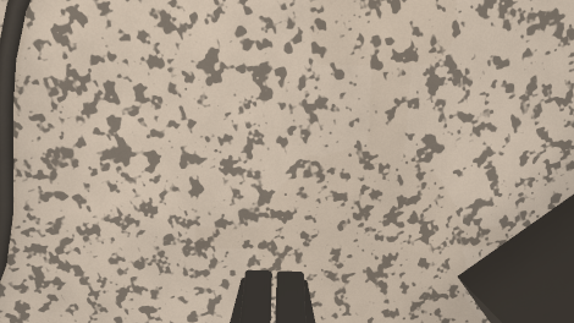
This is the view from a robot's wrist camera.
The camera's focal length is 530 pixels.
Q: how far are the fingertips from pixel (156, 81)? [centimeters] 12.8 cm
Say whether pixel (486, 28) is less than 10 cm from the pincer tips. no
